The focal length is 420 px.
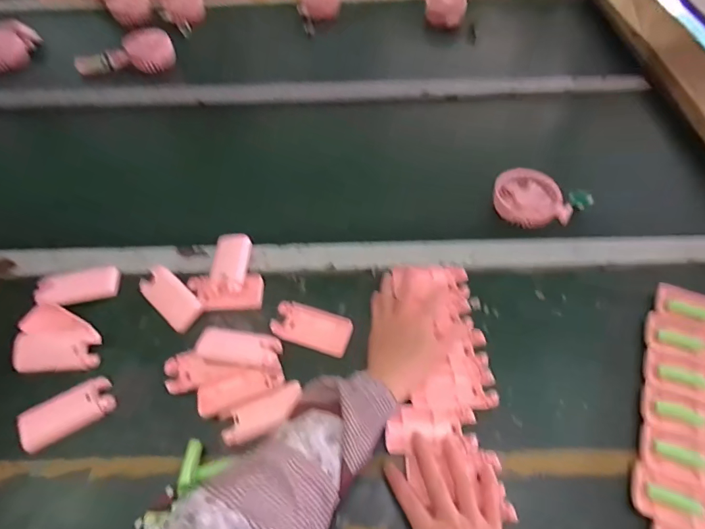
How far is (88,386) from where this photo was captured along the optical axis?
47.8 centimetres

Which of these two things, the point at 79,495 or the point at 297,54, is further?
the point at 297,54

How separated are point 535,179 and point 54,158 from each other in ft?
3.728

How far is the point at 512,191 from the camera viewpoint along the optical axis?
0.624 metres

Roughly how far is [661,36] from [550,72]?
0.867ft

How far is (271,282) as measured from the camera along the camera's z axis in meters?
0.560

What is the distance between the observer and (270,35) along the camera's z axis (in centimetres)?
96.0

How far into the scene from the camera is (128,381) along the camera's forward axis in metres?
0.502

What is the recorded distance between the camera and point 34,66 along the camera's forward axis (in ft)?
3.102

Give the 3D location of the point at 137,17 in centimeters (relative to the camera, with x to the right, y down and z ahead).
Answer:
(-51.6, -59.3, 101.4)

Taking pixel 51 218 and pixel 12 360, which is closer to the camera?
pixel 12 360

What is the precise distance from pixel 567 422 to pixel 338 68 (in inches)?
35.15

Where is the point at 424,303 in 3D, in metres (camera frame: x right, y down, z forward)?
(0.088, 0.048, 0.515)

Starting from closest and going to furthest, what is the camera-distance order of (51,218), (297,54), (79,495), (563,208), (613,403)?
(79,495), (613,403), (563,208), (297,54), (51,218)

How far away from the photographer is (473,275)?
564 millimetres

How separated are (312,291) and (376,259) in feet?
0.320

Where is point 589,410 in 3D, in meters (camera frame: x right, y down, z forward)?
(0.261, 0.161, 0.466)

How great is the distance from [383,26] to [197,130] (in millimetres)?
742

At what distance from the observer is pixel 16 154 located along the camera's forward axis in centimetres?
99.2

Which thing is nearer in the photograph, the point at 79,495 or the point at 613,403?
the point at 79,495

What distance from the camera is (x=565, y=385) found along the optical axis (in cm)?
48.4

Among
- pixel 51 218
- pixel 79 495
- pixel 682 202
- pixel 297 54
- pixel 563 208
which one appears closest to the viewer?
pixel 79 495

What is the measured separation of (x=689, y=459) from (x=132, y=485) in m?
0.568
